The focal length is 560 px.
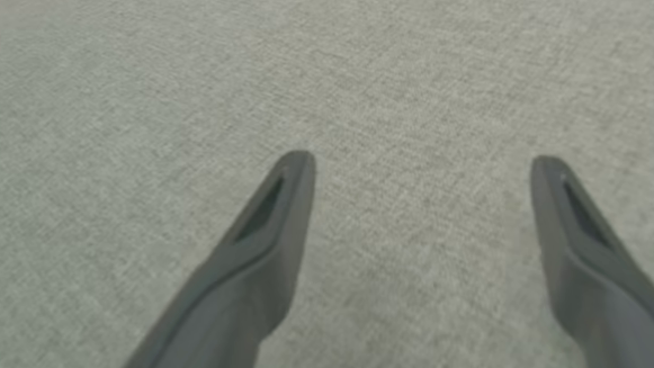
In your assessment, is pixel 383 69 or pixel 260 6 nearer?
pixel 383 69

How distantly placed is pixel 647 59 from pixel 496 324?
0.302ft

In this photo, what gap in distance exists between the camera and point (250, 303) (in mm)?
82

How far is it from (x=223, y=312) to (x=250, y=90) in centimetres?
11.5

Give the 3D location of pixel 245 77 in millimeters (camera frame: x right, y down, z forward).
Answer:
(-27, -36, 189)

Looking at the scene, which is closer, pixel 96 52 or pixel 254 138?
pixel 254 138

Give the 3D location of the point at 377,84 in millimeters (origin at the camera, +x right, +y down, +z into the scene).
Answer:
(15, -30, 164)

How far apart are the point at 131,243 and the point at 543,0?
14.6 centimetres

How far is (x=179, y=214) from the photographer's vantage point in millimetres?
150

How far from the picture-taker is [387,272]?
0.116 meters

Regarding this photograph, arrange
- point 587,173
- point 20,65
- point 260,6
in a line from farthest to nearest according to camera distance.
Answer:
point 20,65 > point 260,6 > point 587,173

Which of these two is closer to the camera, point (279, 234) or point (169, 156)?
point (279, 234)

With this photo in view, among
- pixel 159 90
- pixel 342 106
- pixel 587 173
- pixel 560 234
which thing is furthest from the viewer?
pixel 159 90

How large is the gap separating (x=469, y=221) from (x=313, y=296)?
0.037 m

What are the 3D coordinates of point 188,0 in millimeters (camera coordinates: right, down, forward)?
(-61, -83, 255)

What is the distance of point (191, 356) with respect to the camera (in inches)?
2.84

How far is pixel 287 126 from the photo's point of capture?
0.162m

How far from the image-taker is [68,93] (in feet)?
0.715

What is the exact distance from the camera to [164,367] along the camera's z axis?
0.231 ft

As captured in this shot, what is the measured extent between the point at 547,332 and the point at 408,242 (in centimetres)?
3.5

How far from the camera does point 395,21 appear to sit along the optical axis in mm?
190

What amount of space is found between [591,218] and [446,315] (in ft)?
0.112

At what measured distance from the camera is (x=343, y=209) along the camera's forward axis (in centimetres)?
13.2
